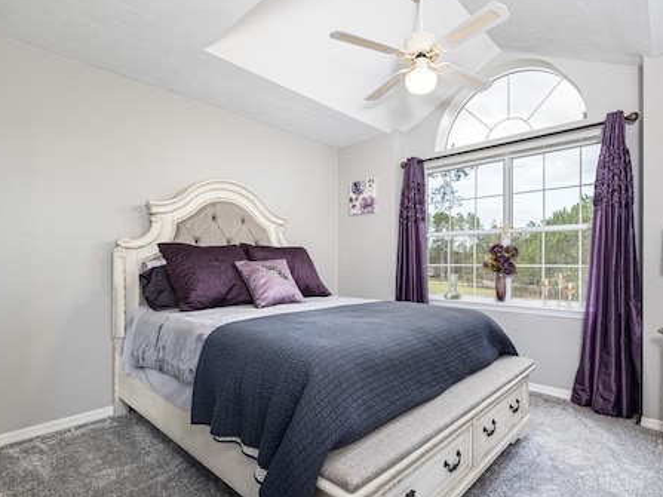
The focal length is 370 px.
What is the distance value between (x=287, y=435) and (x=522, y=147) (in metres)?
2.96

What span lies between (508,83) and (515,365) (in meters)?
2.55

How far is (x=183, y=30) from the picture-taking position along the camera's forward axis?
7.71 ft

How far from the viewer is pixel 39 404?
7.95 ft

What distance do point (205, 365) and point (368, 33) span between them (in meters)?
2.66

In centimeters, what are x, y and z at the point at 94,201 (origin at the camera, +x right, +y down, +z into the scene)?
(-160, -32, 270)

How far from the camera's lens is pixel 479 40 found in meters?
3.08

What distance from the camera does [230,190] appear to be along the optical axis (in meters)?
3.34

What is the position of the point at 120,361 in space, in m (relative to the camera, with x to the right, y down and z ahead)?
(-1.45, 0.79, 2.69)

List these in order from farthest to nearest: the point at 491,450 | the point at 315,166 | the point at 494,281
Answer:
the point at 315,166 → the point at 494,281 → the point at 491,450

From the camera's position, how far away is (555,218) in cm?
293

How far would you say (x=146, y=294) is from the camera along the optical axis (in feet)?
8.49

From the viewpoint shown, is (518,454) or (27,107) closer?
(518,454)

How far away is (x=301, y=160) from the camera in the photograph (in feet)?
13.3

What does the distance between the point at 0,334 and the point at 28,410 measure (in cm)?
49

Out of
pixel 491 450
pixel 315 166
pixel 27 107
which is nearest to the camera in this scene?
pixel 491 450

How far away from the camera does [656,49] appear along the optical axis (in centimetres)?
222

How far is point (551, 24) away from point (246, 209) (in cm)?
274

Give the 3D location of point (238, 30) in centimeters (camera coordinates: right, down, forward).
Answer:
(-62, -148, 263)

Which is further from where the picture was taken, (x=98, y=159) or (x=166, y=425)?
(x=98, y=159)

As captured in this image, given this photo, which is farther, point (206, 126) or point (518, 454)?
point (206, 126)

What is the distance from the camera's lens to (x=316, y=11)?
2.75 metres

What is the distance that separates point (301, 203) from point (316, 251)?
0.55 meters
